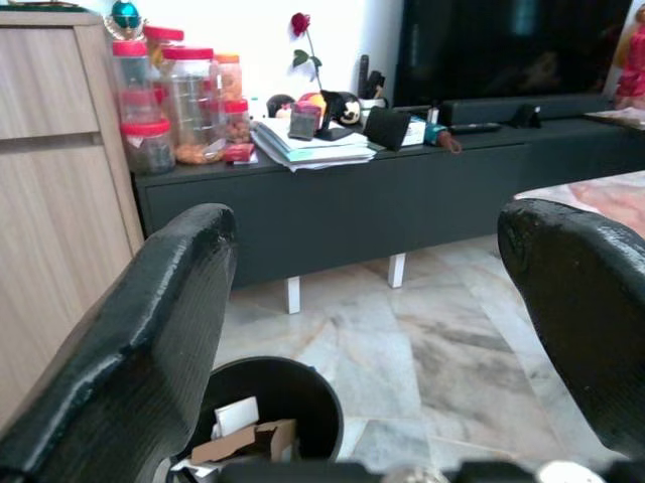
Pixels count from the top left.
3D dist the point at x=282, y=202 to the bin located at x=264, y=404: 470 millimeters
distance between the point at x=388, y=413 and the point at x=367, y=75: 1051 millimeters
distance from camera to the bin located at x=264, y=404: 848 millimeters
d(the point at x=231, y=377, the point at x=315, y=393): 172 millimeters
